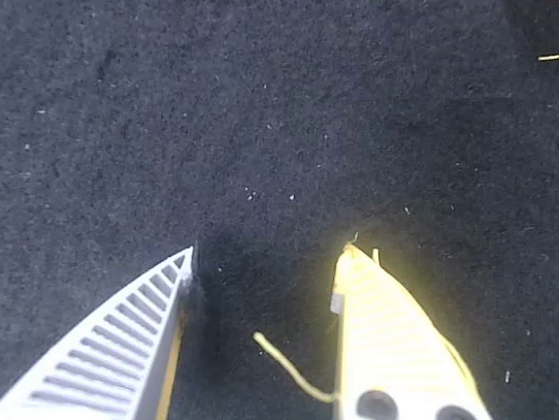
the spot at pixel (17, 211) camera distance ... 5 inches
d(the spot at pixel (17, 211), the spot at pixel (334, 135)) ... 4 inches
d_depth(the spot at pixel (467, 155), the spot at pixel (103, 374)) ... 3 inches
